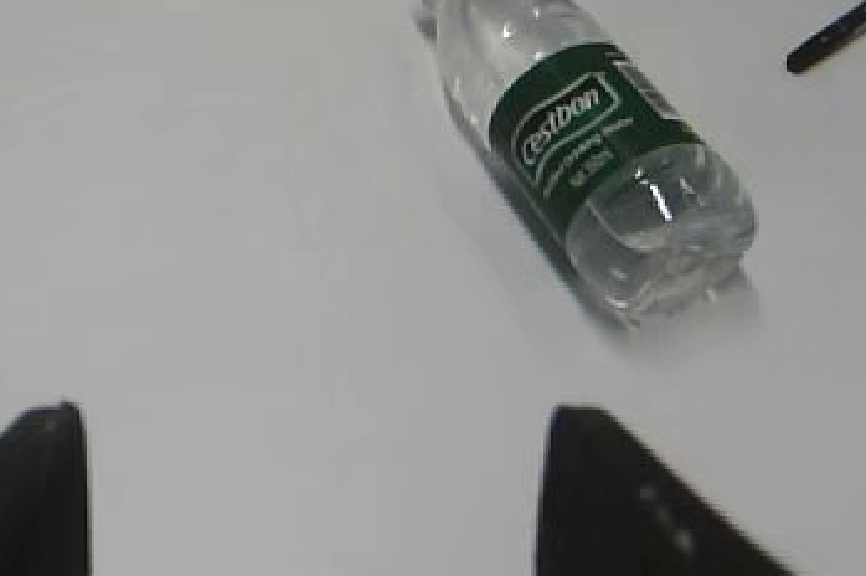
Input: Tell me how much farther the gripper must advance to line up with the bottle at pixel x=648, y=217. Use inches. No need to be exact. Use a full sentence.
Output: Moving straight along its axis, the tool tip reaches the level of the bottle at pixel x=648, y=217 after 10 in.
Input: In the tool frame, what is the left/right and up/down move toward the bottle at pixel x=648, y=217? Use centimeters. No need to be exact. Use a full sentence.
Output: In the gripper frame, pointing the fingers straight at the bottle at pixel x=648, y=217 calls for a shift of 11 cm to the right and 8 cm down.
